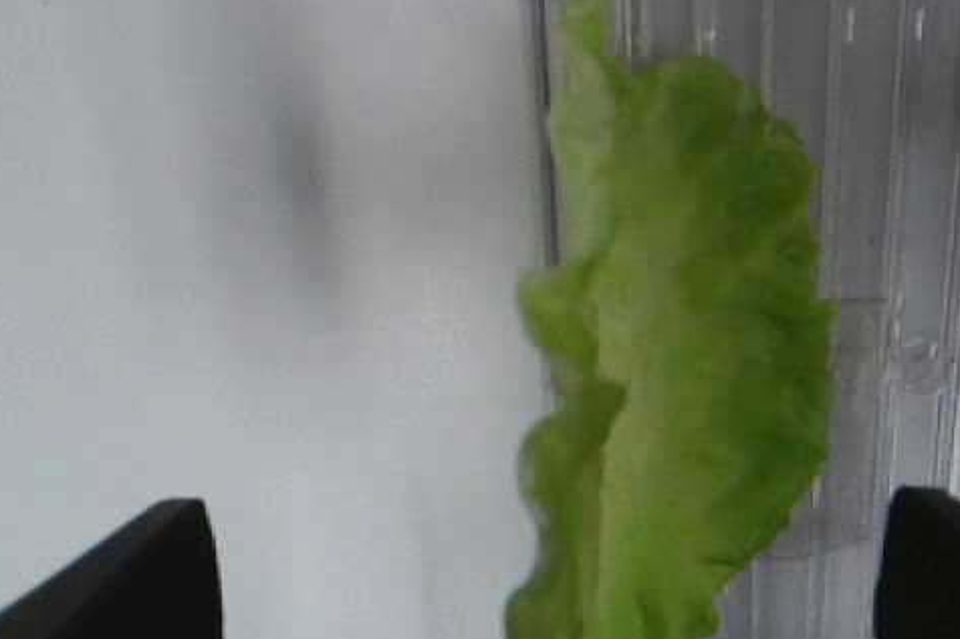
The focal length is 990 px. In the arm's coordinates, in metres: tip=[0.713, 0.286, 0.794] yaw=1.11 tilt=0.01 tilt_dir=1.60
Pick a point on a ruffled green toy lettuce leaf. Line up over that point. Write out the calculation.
Ruffled green toy lettuce leaf: at (682, 448)
Going straight down, the gripper lands at: (539, 356)
Error right in the picture: about 0.024 m
Error up in the picture: about -0.008 m
Picture right, in the arm's axes = (cos(yaw), sin(yaw)) = (cos(1.11), sin(1.11)) = (0.445, 0.896)
Picture up, in the arm's axes = (-sin(yaw), cos(yaw)) = (-0.896, 0.445)
Move = error right * picture right + error up * picture up = 0.024 * (0.445, 0.896) + (-0.008) * (-0.896, 0.445) = (0.018, 0.018) m
Goal = tip + move = (0.713, 0.286) + (0.018, 0.018) = (0.731, 0.304) m
Distance to move = sqrt(0.018^2 + 0.018^2) = 0.025 m
Lined up before moving (within 0.02 m)? 0.025 >= 0.02, so no
